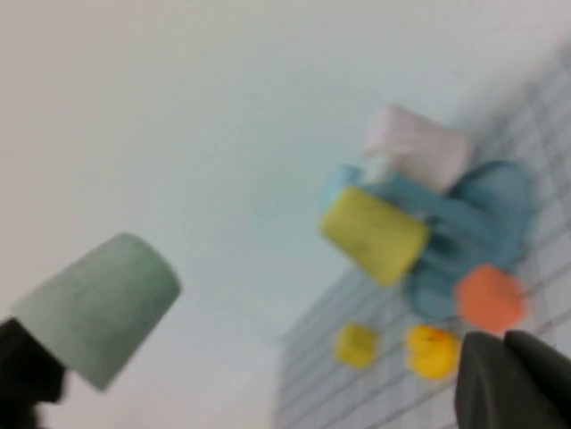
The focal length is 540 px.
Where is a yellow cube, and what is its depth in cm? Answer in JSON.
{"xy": [355, 341], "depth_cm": 61.1}
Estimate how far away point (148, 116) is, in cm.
70.9
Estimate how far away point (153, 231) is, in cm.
85.2
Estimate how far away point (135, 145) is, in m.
0.74
